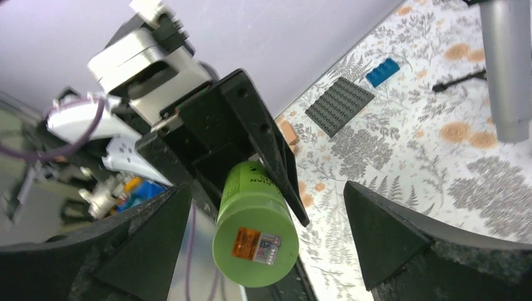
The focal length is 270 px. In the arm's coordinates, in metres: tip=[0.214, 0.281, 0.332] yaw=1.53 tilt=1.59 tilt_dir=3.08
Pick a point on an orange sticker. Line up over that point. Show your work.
Orange sticker: pixel (248, 236)
Where the gripper would land: (444, 298)
Offset right in the image ≈ -0.022 m
Offset up in the image ≈ -0.019 m (measured parallel to the ground, though from here the point appears above the landing spot)
Image right, in the arm's axes = (cos(yaw), sin(yaw)) = (cos(1.53), sin(1.53)) = (0.041, 0.999)
Image up, in the arm's axes = (-sin(yaw), cos(yaw)) = (-0.999, 0.041)
Move = offset right × image right + offset up × image up = -0.022 × (0.041, 0.999) + (-0.019) × (-0.999, 0.041) = (0.018, -0.023) m
Target = tip + move = (0.214, 0.281) + (0.018, -0.023) = (0.232, 0.258) m
Distance to move = √(0.018² + (-0.023)²) = 0.029 m
Lined up before the move (within 0.02 m)? 0.029 ≥ 0.02, so no
